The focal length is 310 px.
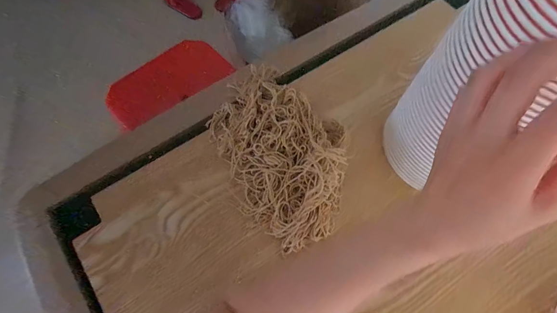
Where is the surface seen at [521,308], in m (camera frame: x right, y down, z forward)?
(0.300, 0.188, 0.381)

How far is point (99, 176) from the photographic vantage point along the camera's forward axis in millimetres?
420

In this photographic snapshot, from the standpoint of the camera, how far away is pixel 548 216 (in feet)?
0.597

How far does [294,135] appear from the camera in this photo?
0.416 m

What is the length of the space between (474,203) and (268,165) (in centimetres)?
26.0

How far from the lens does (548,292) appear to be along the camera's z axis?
1.278ft

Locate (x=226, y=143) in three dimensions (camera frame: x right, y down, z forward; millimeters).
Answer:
(-74, -18, 435)

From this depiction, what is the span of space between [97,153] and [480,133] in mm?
390

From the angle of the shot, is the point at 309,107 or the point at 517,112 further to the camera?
the point at 309,107

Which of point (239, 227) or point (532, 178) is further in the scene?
point (239, 227)

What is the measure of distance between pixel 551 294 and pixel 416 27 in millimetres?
463

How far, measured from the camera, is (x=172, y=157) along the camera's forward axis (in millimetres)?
443

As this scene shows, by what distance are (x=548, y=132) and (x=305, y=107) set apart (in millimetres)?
308

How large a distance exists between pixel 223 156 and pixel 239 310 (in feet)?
0.653

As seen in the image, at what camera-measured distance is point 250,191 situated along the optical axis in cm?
42.3

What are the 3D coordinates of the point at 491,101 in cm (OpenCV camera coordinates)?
(12.1, -3.1, 17.6)

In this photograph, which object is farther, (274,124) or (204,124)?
(204,124)

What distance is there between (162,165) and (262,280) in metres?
0.207

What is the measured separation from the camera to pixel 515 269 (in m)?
0.399

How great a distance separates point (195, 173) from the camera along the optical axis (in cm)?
43.4

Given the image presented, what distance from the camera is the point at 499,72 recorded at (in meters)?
0.174
